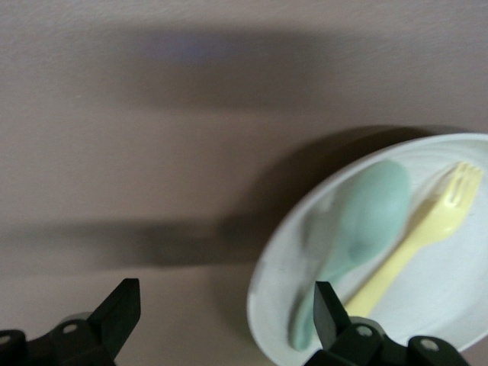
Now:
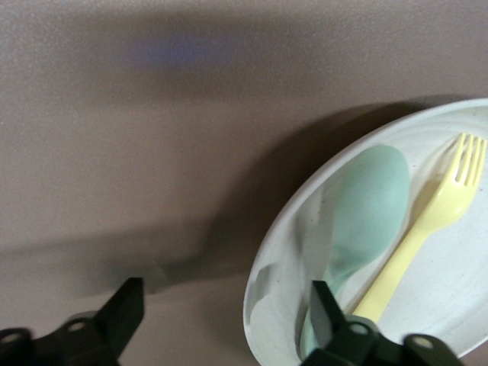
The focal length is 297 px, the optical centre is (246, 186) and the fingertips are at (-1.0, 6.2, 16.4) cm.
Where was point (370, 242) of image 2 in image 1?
[368, 244]
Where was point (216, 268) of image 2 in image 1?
[228, 252]
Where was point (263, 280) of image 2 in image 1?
[268, 269]
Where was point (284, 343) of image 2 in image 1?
[277, 327]
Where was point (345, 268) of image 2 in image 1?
[342, 265]
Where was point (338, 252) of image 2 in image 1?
[339, 250]
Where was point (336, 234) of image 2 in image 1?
[339, 234]
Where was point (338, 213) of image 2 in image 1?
[343, 215]
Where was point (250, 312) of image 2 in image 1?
[253, 296]
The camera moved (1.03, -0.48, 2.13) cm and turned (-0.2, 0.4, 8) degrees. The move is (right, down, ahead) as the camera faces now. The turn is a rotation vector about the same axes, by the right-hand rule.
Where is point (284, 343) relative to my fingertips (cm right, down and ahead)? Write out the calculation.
Match in image 1: (277, 327)
Lens distortion: small
Without the rotation = (277, 327) rotated by (0.2, -0.4, -8) degrees = (294, 320)
Parallax in y = 320 - 343 = -23 px
Pixels from centre = 320 - 186 = 134 px
Depth = (focal length * move down - pixels from centre * move ahead) / parallax = (297 * (-0.48) - 134 * 2.13) / (-23) = (-142.56 - 285.42) / (-23) = -427.98 / (-23) = 18.6 cm
Right of the camera ~ 2.4 cm
Down from the camera ~ 10.0 cm
Offset = (right, down, depth) - fingertips = (2.4, 10.0, 18.6) - (-1.0, 6.2, 16.4) = (3.4, 3.8, 2.2) cm
Would closing now pinch that exact spot? no
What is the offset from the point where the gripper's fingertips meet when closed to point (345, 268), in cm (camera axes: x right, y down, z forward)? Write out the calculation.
Match in image 1: (342, 265)
Lens distortion: small
Without the rotation = (342, 265) rotated by (0.2, -0.4, -8) degrees = (350, 250)
Parallax in y = 250 - 268 = -18 px
Pixels from centre = 250 - 186 = 64 px
Depth = (focal length * move down - pixels from centre * move ahead) / parallax = (297 * (-0.48) - 64 * 2.13) / (-18) = (-142.56 - 136.32) / (-18) = -278.88 / (-18) = 15.5 cm
Right of the camera = (x - centre x) * depth / focal length = (345 - 246) * 15.5 / 297 = 5.2 cm
Down from the camera = (y - centre y) * depth / focal length = (268 - 186) * 15.5 / 297 = 4.3 cm
Offset = (right, down, depth) - fingertips = (5.2, 4.3, 15.5) - (-1.0, 6.2, 16.4) = (6.2, -1.9, -0.9) cm
Would closing now pinch that exact spot? no
